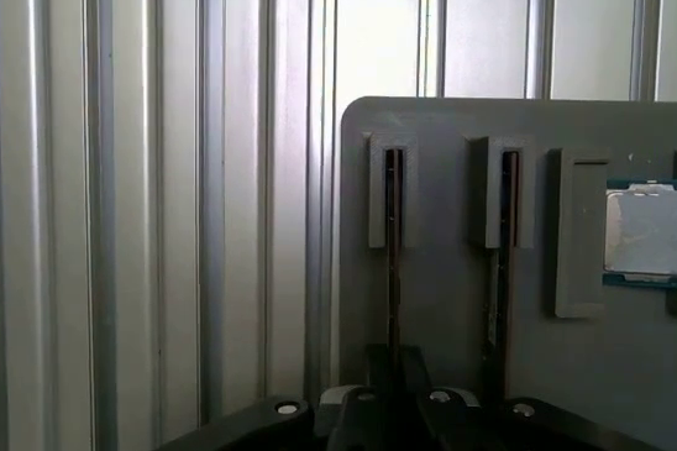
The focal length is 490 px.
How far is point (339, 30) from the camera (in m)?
0.17
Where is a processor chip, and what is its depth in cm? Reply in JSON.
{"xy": [657, 235], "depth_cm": 16.4}
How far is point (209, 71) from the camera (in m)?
0.17
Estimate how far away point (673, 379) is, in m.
0.18
